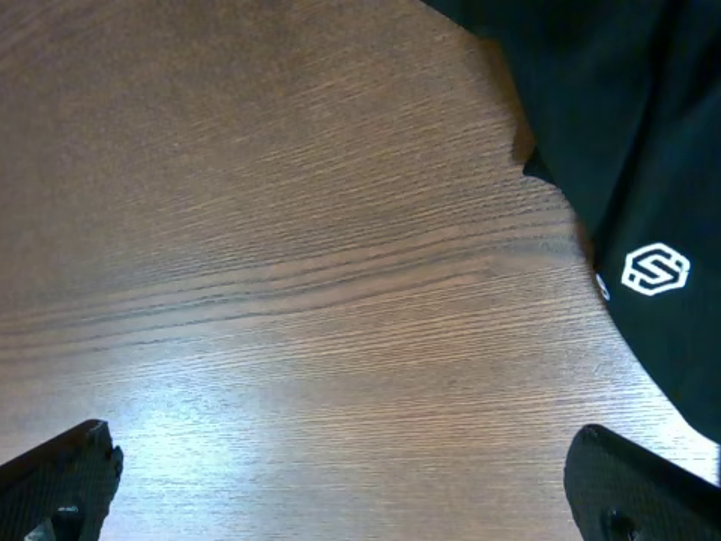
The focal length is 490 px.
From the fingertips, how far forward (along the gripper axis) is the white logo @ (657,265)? 101 millimeters.
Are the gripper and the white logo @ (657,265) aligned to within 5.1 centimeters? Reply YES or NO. NO.
